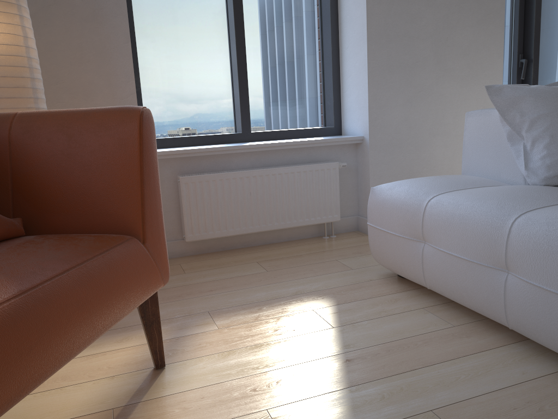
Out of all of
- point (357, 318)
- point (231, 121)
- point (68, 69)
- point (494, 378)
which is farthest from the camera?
point (231, 121)

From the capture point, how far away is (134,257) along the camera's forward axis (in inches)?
50.0

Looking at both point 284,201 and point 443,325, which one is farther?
point 284,201

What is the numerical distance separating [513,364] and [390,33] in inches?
80.0

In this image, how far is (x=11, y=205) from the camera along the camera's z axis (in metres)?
1.40

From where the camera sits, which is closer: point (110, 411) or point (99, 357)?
point (110, 411)

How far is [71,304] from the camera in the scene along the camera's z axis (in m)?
1.01

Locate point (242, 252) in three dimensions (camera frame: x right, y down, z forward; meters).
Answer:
(-0.21, 0.24, 2.75)

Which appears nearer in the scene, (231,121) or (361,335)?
(361,335)

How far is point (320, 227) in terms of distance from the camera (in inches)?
118

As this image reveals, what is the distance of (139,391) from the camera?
4.50 ft

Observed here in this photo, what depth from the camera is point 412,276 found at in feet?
6.49

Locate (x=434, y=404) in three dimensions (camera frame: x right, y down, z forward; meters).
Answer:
(0.40, 0.50, 1.24)

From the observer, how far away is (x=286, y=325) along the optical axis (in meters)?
1.75

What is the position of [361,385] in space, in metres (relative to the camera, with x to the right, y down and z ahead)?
(0.23, 0.49, 1.34)

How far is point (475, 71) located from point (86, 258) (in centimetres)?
276

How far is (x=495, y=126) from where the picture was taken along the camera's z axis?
2.13 m

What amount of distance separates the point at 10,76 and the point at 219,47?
4.80 feet

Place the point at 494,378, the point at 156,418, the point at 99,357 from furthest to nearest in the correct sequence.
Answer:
the point at 99,357
the point at 494,378
the point at 156,418

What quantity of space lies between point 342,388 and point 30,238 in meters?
0.91

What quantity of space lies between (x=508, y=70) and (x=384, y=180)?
163 centimetres

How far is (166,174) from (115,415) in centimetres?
157

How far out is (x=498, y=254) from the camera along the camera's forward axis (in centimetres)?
151
